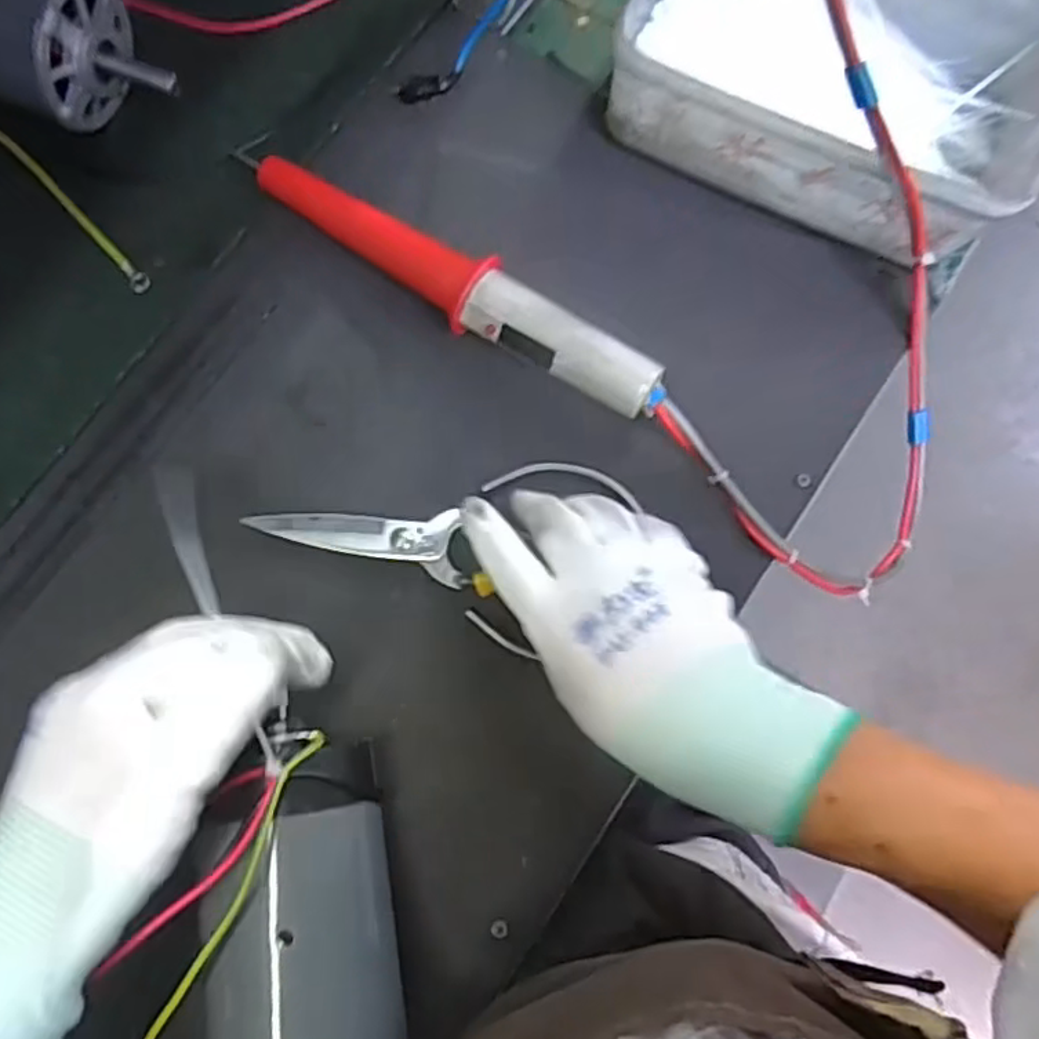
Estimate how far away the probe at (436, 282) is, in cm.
43.3
